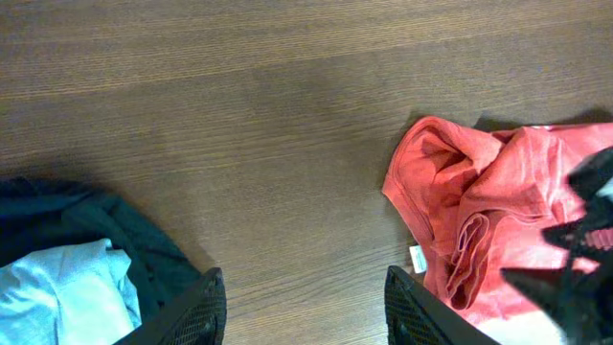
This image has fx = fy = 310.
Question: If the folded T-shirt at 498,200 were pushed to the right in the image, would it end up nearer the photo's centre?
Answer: no

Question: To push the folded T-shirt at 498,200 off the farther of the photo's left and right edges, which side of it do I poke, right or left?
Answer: right

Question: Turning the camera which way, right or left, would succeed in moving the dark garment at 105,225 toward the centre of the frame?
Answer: left

